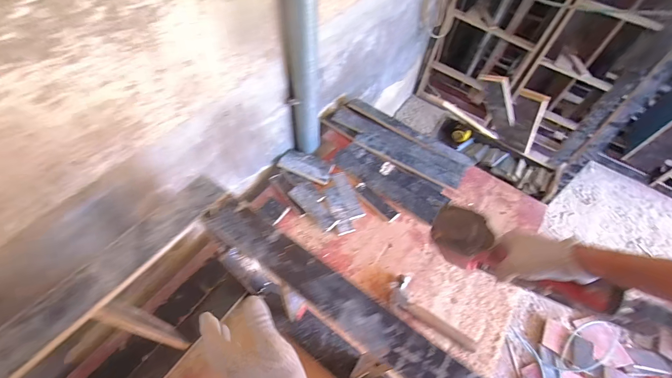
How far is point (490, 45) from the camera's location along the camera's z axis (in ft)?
5.994

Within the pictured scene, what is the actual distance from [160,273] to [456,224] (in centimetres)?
75.7

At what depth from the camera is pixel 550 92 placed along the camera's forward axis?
1902 millimetres

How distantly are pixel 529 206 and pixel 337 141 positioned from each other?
675 mm

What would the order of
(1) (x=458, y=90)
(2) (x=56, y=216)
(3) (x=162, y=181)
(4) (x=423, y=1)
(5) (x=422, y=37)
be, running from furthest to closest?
(1) (x=458, y=90), (5) (x=422, y=37), (4) (x=423, y=1), (3) (x=162, y=181), (2) (x=56, y=216)

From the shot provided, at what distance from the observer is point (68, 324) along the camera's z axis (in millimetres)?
378

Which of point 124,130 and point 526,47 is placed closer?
point 124,130

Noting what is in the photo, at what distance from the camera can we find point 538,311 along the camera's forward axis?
1.459 metres

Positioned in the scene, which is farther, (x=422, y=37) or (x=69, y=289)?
(x=422, y=37)

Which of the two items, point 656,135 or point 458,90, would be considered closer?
point 656,135

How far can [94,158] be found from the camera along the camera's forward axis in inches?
20.48

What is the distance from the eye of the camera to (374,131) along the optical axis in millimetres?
1144

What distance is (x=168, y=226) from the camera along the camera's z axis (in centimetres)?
46.3

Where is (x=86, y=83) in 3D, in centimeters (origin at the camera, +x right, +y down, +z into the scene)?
(-37.4, -15.8, 45.5)

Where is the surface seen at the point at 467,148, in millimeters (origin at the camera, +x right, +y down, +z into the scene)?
(501, -155, 1155)

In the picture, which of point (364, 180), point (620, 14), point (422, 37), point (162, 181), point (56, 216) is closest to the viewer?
point (56, 216)

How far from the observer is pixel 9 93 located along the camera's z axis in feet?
1.267

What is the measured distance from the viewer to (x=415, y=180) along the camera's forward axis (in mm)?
1013

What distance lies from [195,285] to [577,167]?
71.46 inches

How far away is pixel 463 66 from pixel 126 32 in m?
2.100

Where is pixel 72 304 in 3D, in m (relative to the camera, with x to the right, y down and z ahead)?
(-0.339, 0.150, 0.391)

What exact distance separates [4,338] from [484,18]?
1.972 m

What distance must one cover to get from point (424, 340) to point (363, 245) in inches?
20.12
